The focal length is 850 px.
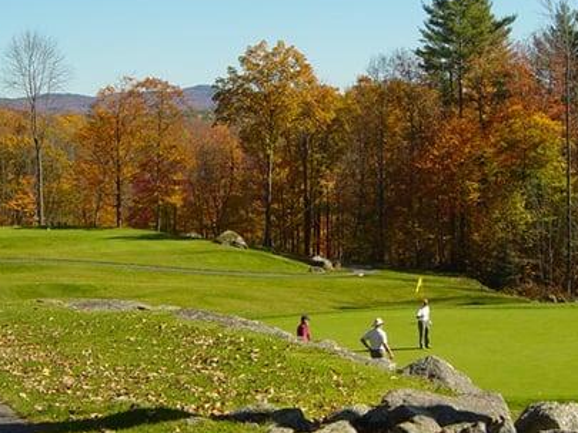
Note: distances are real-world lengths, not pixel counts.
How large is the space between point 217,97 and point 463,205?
67.1ft

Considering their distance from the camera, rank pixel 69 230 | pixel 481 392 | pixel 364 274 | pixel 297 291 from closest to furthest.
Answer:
pixel 481 392 < pixel 297 291 < pixel 364 274 < pixel 69 230

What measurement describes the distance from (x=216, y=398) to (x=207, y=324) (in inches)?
346

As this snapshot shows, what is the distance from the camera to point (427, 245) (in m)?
73.0

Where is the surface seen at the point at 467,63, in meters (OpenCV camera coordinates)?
(14.31, -12.30, 67.97)

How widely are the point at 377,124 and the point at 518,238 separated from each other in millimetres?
18059

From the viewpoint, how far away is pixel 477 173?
61840mm

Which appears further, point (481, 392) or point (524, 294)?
point (524, 294)

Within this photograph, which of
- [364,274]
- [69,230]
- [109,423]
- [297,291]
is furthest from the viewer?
[69,230]

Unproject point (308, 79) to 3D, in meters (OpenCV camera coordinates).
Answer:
(1.56, -10.73, 66.11)

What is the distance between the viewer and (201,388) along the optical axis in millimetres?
15161

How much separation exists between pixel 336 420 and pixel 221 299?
95.1ft

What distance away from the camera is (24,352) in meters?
18.7

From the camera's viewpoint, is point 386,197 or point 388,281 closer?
point 388,281

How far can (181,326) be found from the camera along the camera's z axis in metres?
22.2

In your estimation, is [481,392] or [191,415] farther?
[481,392]

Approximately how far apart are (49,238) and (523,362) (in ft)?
149

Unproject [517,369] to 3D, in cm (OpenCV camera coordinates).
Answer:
(560, 376, 2099)

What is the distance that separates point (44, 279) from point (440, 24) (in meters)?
41.0

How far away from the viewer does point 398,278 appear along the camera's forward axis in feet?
180

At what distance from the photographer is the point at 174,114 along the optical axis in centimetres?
7693

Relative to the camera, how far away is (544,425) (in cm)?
1143

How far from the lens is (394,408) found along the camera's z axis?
12262 mm
